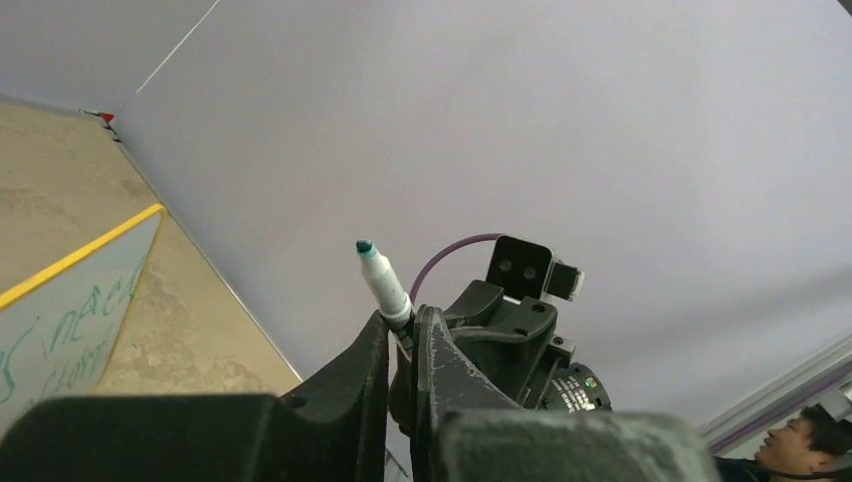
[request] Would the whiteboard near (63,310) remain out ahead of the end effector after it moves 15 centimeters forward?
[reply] No
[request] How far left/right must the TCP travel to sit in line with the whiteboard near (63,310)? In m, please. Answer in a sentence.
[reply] The left/right displacement of the whiteboard near (63,310) relative to the tool tip is 0.224 meters to the left.
